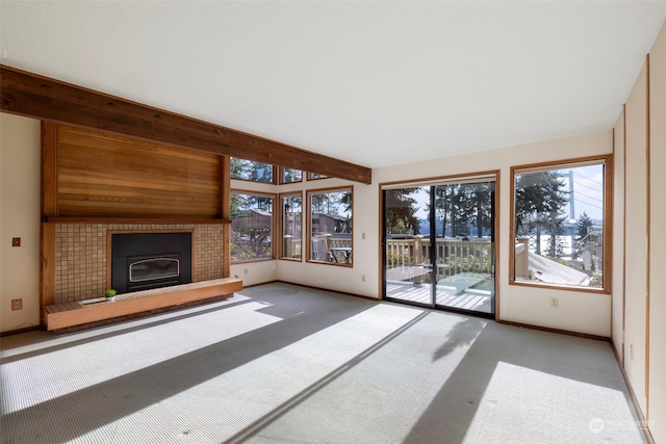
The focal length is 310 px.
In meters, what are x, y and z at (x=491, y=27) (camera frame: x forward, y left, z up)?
(1.62, -0.83, 1.02)

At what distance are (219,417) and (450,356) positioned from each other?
209 cm

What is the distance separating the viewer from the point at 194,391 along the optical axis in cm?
232

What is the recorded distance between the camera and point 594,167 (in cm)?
348

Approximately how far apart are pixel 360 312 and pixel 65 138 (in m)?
4.45

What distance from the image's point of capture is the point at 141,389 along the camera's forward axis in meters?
2.35

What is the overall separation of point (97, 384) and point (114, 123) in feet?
6.86

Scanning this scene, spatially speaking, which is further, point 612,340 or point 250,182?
point 250,182

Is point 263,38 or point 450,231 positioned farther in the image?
point 450,231

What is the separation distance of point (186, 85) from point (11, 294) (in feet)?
11.1

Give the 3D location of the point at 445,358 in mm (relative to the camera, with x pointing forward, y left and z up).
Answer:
(2904, -1067, -1288)

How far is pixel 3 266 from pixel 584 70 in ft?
18.9

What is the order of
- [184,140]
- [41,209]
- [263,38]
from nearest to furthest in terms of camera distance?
[263,38] < [184,140] < [41,209]

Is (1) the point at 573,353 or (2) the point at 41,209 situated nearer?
(1) the point at 573,353

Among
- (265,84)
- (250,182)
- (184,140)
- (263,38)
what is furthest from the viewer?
(250,182)

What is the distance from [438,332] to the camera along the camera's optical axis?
11.8ft

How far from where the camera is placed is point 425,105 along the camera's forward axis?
8.61 feet

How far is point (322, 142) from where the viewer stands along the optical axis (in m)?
3.79

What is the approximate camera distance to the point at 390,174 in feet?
16.7

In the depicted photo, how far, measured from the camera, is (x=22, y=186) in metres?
3.55

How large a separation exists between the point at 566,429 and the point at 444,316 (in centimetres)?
232

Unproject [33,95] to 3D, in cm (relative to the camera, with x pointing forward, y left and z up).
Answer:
(214, 209, 89)

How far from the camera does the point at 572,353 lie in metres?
3.01
